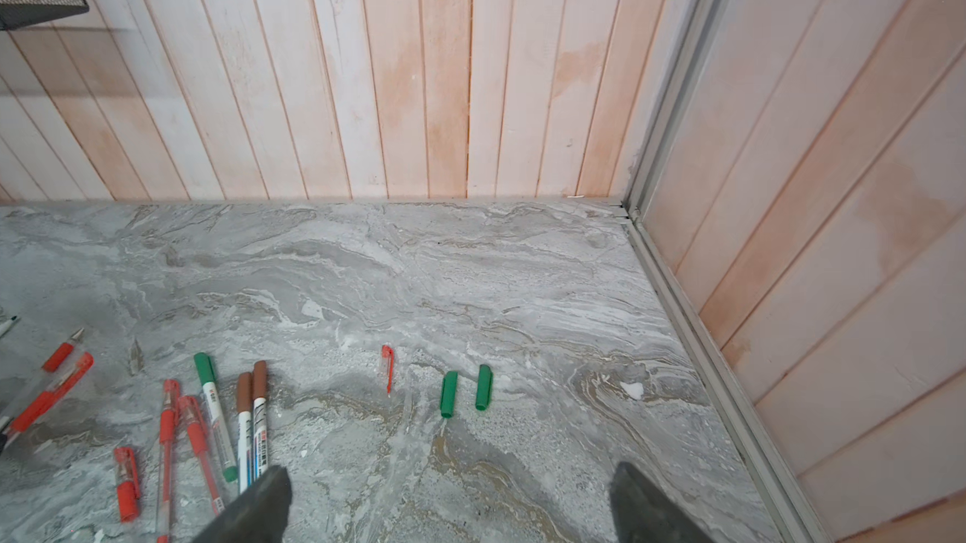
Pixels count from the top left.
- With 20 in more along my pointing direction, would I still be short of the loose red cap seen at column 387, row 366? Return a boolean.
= False
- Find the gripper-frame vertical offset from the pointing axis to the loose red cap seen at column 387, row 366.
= 6.5 in down
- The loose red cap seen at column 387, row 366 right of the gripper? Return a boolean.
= False
